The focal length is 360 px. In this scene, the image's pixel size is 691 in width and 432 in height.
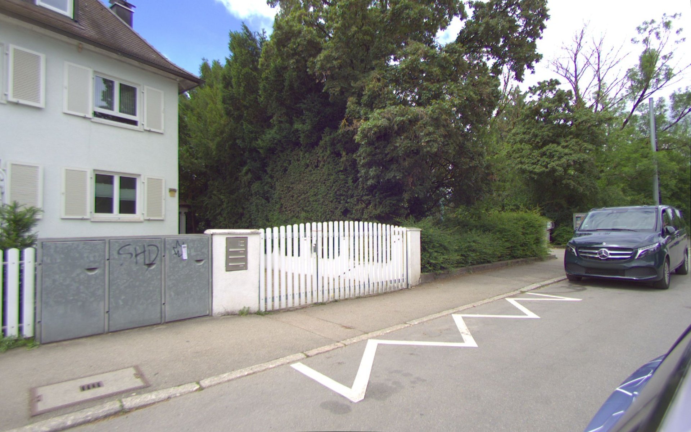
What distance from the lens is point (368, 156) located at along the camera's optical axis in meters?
9.48

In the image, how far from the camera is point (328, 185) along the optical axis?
11147mm

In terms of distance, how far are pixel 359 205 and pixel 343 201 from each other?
651 mm

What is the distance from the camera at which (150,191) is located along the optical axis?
39.3ft

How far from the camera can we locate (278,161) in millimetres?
13235

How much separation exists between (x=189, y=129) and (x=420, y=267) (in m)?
15.1

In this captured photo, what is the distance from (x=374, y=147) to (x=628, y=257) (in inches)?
246

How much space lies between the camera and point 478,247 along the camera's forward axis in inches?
395

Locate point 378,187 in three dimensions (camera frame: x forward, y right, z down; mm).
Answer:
(10264, 1083, -683)

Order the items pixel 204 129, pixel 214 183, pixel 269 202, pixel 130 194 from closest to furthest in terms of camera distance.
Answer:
pixel 130 194, pixel 269 202, pixel 204 129, pixel 214 183

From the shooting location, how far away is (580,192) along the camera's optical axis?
771 inches

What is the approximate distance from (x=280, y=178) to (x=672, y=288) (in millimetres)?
11231

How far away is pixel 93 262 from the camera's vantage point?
4523 mm

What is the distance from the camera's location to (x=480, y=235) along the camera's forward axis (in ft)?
36.1

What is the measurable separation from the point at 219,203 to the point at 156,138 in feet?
20.0

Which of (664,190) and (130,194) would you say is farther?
(664,190)

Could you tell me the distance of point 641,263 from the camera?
7.46 meters

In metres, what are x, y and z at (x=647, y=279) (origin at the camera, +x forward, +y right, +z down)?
(7.68, 6.59, 1.40)

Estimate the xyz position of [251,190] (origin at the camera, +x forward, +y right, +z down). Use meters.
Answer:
(15.98, -4.02, -0.92)

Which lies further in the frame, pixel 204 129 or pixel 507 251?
pixel 204 129

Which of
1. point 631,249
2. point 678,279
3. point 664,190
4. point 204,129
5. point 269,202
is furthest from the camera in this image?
point 664,190

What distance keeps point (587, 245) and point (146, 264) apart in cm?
906

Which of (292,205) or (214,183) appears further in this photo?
(214,183)
